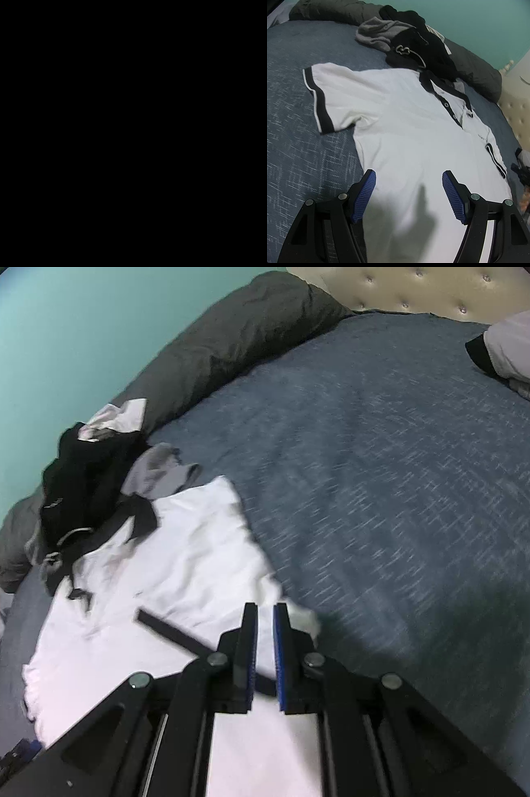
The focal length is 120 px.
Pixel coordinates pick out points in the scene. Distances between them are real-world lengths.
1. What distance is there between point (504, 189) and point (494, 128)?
39.3 cm
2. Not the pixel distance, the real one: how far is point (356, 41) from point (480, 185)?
57.8 cm
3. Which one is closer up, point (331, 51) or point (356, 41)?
point (331, 51)
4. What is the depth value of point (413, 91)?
27.7 cm
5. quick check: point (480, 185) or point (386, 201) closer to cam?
point (386, 201)
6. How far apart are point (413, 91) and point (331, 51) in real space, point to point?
25.5 cm
